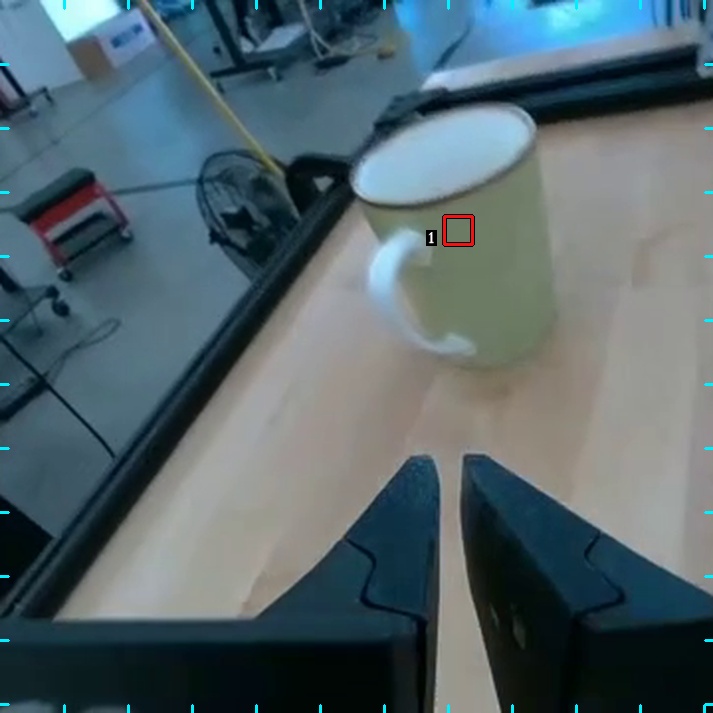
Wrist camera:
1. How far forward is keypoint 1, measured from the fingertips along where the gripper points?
Keypoint 1 is 8.2 in ahead.
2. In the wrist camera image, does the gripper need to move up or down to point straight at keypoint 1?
The answer is up.
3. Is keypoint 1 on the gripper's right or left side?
Right, as far as I can tell.
